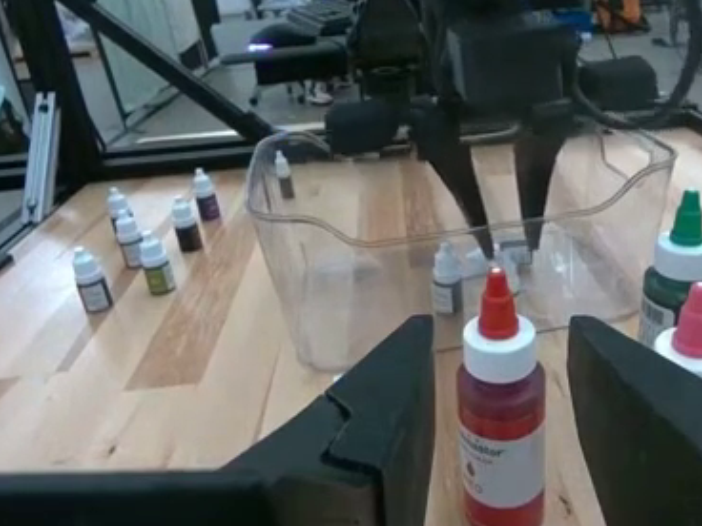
Please state the horizontal and vertical adjustment that aligns the gripper's axis with the red bottle at (x=502, y=378). No need to be exact.
=> Right: 0.01 meters, down: 0.07 meters.
Figure out whether the green bottle at (x=683, y=256) lies left or right of the hand.
=> Right.
how far forward must the claw go to be level with the green bottle at (x=683, y=256)
No need to be exact.
=> 0.17 meters.
The red bottle at (x=502, y=378): still ahead of the fingertips after they advance 0.06 meters in the direction they face?
=> Yep.
